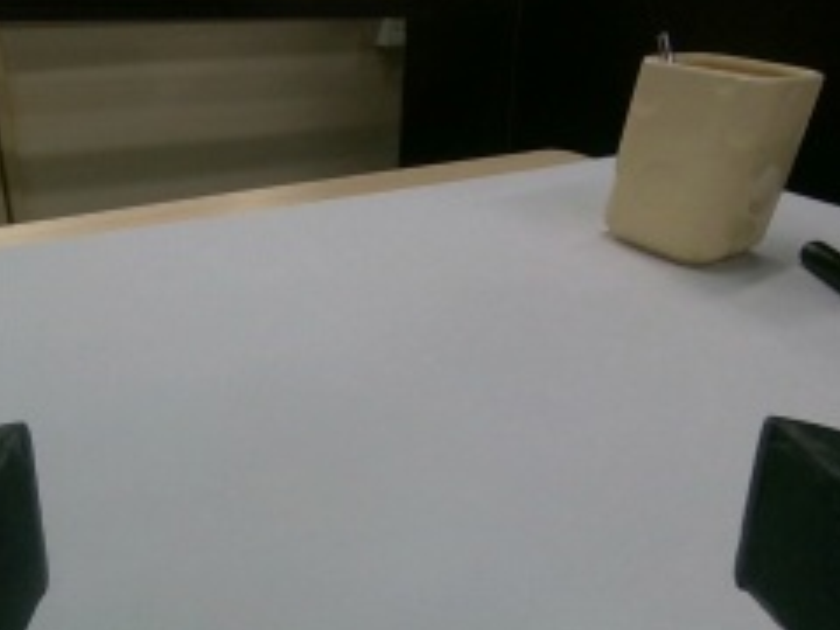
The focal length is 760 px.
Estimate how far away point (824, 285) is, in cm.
44.7
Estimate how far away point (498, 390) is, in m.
0.323
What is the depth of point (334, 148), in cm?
181.2
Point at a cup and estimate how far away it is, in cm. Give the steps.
Location: (719, 106)
Endpoints: (623, 132), (785, 177)
Size in pixels = √((785 - 623)² + (177 - 132)²) = 168 px
True size ≈ 9.6 cm
Depth = focal length × true size / size in pixels = 760 × 9.6 / 168 = 43.4 cm
